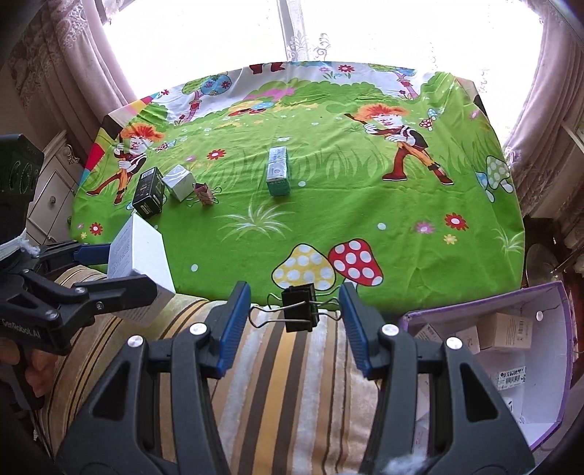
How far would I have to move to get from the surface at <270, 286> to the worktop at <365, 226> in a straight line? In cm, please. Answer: 12.7 cm
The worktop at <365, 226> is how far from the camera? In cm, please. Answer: 25.5 cm
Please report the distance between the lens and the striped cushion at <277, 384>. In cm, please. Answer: 11.3 cm
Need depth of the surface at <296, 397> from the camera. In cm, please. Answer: 10.6 cm
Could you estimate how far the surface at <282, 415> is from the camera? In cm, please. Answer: 9.5 cm
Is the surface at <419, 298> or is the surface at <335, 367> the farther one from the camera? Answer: the surface at <419, 298>
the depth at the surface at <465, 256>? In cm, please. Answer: 20.9 cm
